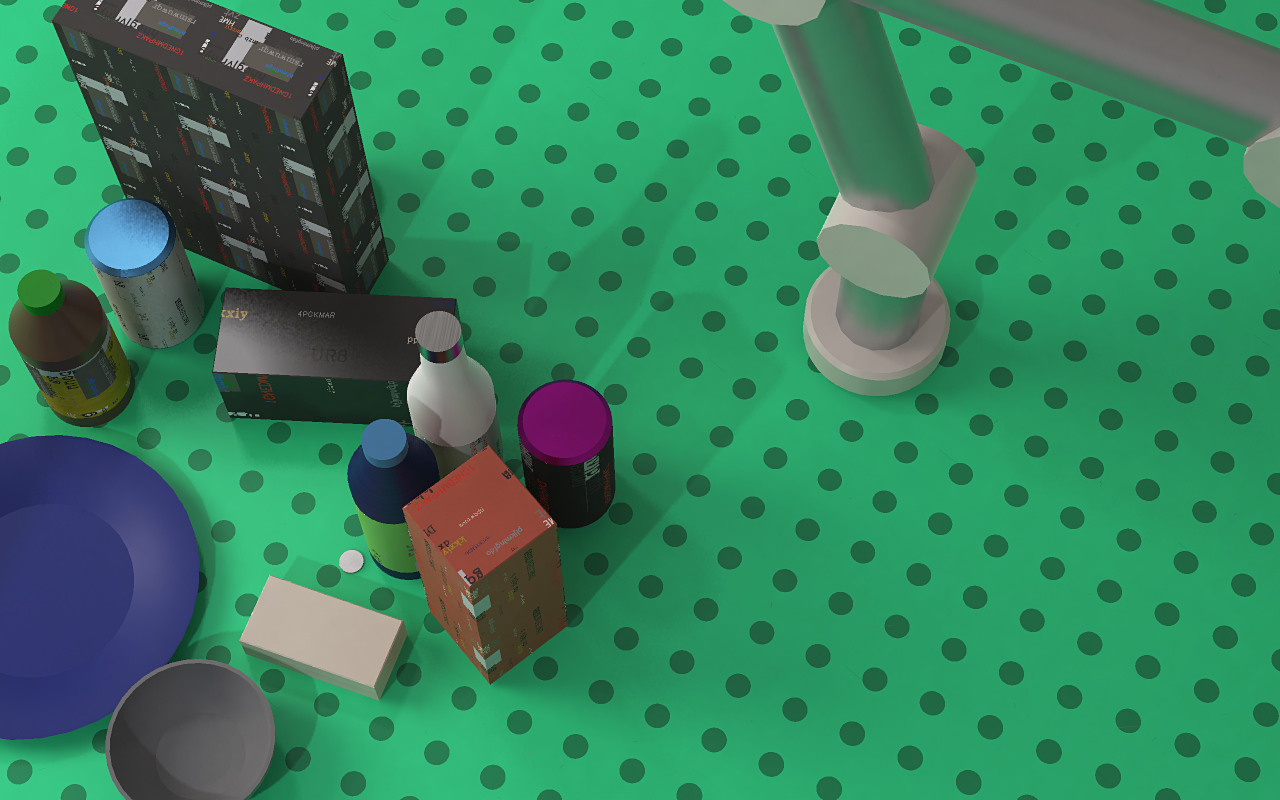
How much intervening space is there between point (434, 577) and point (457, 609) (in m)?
0.027

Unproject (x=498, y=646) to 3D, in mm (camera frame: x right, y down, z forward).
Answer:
(-97, 170, 1546)

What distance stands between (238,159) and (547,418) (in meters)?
0.282

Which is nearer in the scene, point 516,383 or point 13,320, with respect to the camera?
point 13,320

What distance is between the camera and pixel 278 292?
164.7 centimetres

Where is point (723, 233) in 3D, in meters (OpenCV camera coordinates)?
(0.065, -0.130, 1.755)

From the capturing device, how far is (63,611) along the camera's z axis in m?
1.620

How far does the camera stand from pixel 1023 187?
5.809ft

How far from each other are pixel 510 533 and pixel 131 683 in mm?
333

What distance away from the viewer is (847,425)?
1683 mm

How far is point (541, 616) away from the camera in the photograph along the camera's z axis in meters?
1.560

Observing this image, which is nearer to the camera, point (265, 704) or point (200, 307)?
point (265, 704)

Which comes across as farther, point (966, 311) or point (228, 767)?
point (966, 311)

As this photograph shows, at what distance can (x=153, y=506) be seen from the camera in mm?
1644

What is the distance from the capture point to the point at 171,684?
1574mm

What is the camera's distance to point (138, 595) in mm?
1623

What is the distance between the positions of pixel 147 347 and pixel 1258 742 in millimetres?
867
